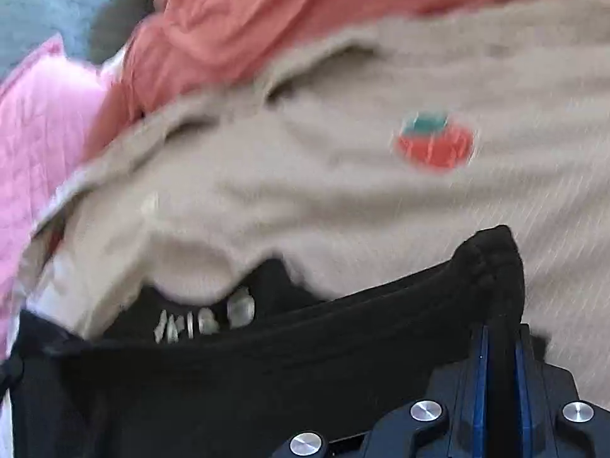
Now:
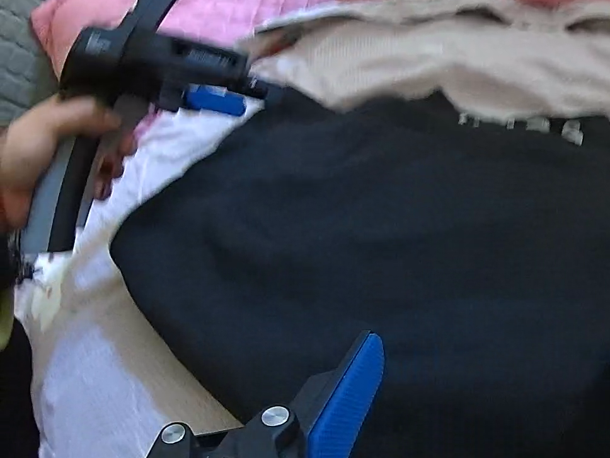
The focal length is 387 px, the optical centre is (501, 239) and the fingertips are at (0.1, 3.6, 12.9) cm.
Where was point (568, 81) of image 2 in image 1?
[250, 202]
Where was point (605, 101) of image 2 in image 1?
[284, 220]
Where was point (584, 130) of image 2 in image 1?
[254, 294]
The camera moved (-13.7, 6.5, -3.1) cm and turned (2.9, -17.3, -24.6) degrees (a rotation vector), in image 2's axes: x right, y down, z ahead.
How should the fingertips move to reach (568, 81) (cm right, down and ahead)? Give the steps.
Match in image 1: (250, 202)
Lens distortion: too large to triangulate
Depth by eye ≈ 31.2 cm
Right of the camera ≈ 5.8 cm
Down from the camera ≈ -13.6 cm
From the fingertips = (right, down, depth) − fingertips = (5.8, -13.6, 31.2) − (0.1, 3.6, 12.9) = (5.7, -17.2, 18.3) cm
If I closed now, would that point be between the fingertips? no
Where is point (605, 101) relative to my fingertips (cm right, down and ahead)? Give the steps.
Match in image 1: (284, 220)
Lens distortion: too large to triangulate
Depth by eye ≈ 28.7 cm
Right of the camera ≈ 8.3 cm
Down from the camera ≈ -10.9 cm
From the fingertips = (right, down, depth) − fingertips = (8.3, -10.9, 28.7) − (0.1, 3.6, 12.9) = (8.2, -14.5, 15.8) cm
If I closed now, would that point be between the fingertips? no
